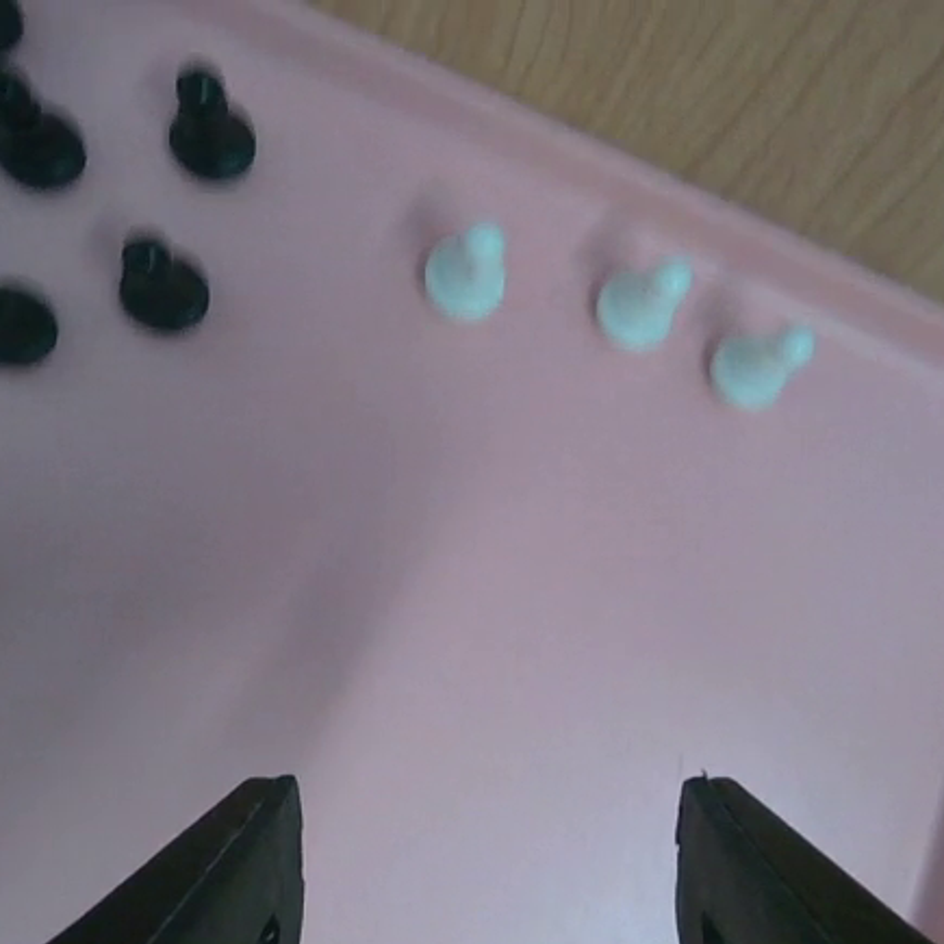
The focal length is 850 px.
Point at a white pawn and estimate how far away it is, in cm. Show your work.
Location: (463, 272)
Endpoints: (465, 233), (465, 322)
Span in the image = 322 - 233 = 89 px
Real span ≈ 1.7 cm
Distance from the camera = focal length · real span / span in the image = 850 · 1.7 / 89 = 16.2 cm
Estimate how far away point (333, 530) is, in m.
0.161
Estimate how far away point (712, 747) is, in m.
0.172
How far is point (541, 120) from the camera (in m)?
0.180
